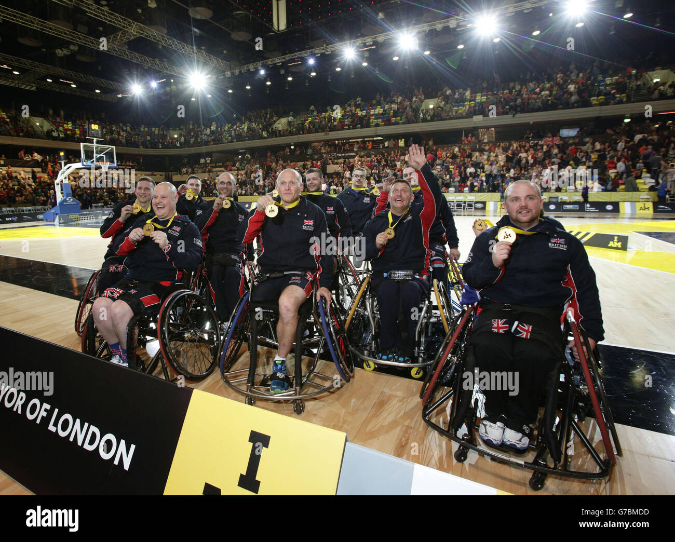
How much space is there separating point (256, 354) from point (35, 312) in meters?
3.57

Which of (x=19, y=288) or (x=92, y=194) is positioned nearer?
(x=19, y=288)

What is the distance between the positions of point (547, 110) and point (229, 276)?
720 inches

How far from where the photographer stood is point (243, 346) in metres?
3.35

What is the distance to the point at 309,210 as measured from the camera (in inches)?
109

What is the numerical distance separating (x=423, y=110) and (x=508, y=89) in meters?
4.18

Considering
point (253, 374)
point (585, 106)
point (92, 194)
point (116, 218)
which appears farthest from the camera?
point (92, 194)

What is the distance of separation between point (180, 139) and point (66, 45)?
11.6 metres

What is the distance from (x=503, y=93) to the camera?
57.1 feet

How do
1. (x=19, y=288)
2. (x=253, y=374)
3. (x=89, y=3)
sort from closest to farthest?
1. (x=253, y=374)
2. (x=19, y=288)
3. (x=89, y=3)

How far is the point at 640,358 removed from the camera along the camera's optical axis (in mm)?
2816

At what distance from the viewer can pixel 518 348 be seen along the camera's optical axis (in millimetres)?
1808

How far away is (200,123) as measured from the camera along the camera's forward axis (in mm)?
26375

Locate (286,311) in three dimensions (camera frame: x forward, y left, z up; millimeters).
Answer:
(2359, 347, -276)

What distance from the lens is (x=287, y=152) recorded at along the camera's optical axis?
23.0 m

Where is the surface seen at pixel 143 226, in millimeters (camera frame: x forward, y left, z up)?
(2826, 1579, 361)

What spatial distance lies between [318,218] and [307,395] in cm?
133

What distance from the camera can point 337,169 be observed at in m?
20.5

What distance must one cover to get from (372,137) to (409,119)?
8.02ft

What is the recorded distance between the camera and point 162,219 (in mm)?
2865

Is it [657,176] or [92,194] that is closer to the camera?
[657,176]

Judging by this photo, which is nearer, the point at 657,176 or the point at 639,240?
the point at 639,240

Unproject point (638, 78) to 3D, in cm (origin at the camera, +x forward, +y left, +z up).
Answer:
(1491, -1291, 824)
